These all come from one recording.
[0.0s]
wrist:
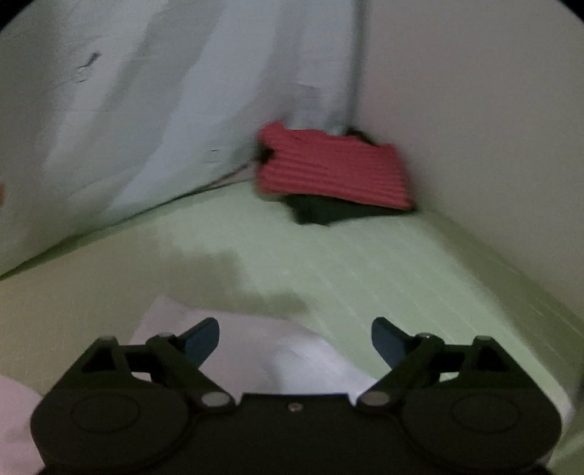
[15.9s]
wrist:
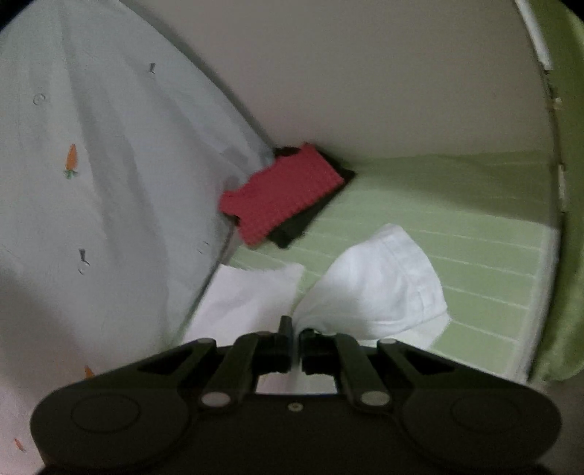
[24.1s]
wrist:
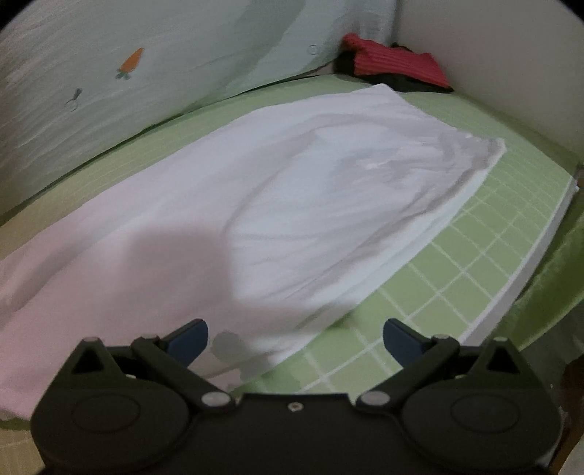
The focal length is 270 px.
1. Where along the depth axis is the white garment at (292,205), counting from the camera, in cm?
~26.7cm
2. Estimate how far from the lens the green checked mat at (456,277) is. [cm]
~21.6cm
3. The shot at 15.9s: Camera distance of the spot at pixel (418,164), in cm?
~45.7cm
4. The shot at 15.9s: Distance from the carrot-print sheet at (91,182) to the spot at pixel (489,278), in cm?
~71.2cm
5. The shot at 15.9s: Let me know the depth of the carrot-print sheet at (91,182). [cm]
~44.4cm
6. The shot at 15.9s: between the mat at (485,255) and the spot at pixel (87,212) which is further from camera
the spot at pixel (87,212)
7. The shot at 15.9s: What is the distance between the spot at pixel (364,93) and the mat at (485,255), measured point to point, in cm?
~34.3cm
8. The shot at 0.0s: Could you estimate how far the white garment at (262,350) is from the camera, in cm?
~25.4cm
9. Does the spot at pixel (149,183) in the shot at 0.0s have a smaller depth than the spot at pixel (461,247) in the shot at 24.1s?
no
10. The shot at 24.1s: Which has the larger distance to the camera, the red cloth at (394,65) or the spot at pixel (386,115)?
the red cloth at (394,65)
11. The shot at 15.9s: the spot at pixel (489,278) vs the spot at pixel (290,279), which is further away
the spot at pixel (290,279)
